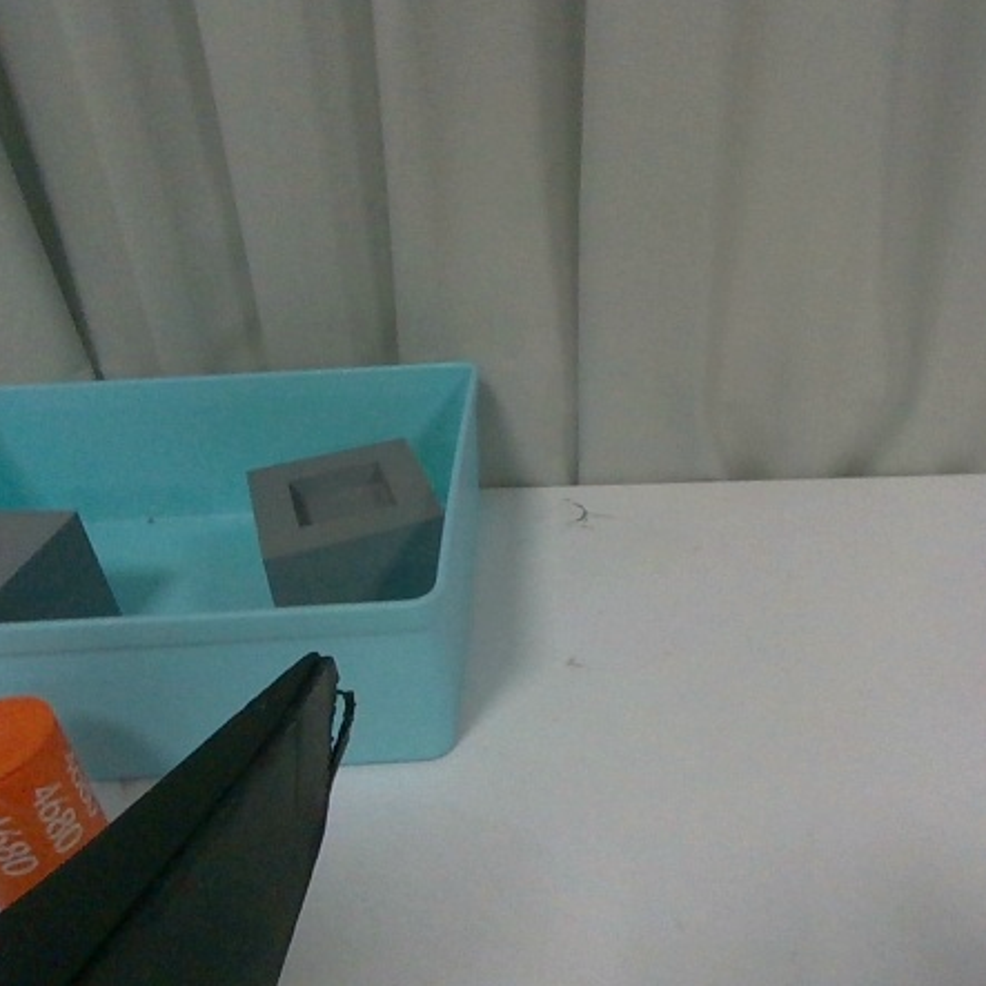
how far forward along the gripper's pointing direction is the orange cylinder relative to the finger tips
approximately 13.9 cm

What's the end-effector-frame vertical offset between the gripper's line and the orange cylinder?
down 19.0 cm

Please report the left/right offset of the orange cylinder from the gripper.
left 21.9 cm

